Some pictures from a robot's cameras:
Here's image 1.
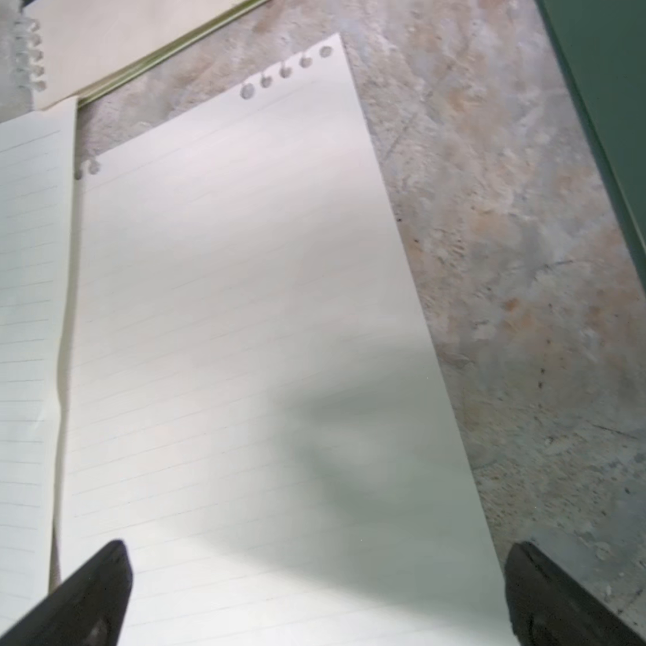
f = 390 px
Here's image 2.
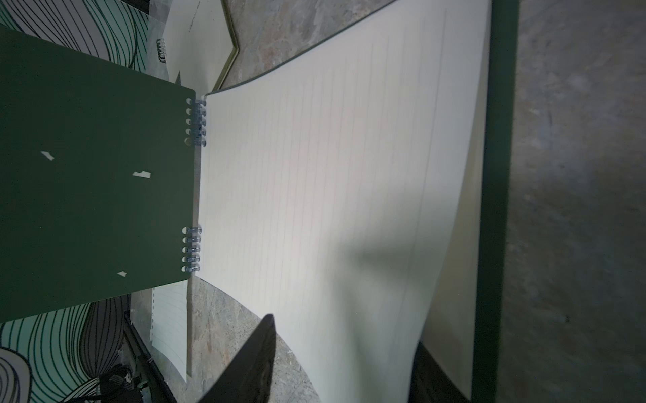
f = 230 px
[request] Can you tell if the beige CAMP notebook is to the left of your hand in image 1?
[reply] yes
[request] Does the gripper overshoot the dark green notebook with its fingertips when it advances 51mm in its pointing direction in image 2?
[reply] no
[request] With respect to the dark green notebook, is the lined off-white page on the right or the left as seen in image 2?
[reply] right
